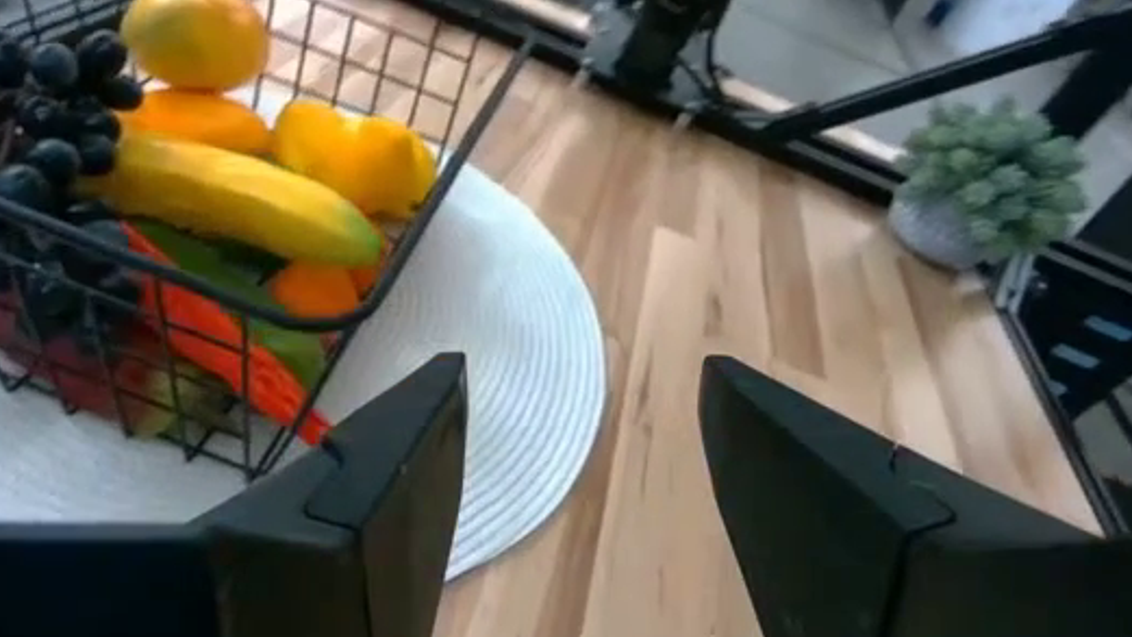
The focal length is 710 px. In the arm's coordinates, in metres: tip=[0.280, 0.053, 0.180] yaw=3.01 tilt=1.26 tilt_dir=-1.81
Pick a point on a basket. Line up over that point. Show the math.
Basket: at (322, 272)
Spot straight below the gripper: below the picture
Gap right in the picture ≈ -0.065 m
Gap up in the picture ≈ 0.182 m
Picture right, in the arm's axes = (cos(yaw), sin(yaw)) = (cos(3.01), sin(3.01)) = (-0.991, 0.131)
Picture up, in the arm's axes = (-sin(yaw), cos(yaw)) = (-0.131, -0.991)
Move = gap right × picture right + gap up × picture up = -0.065 × (-0.991, 0.131) + 0.182 × (-0.131, -0.991) = (0.041, -0.189) m
Target = tip + move = (0.280, 0.053) + (0.041, -0.189) = (0.321, -0.136) m
Length of the move = √(0.041² + (-0.189)²) = 0.193 m
Lined up before the move (within 0.02 m)? 0.193 ≥ 0.02, so no
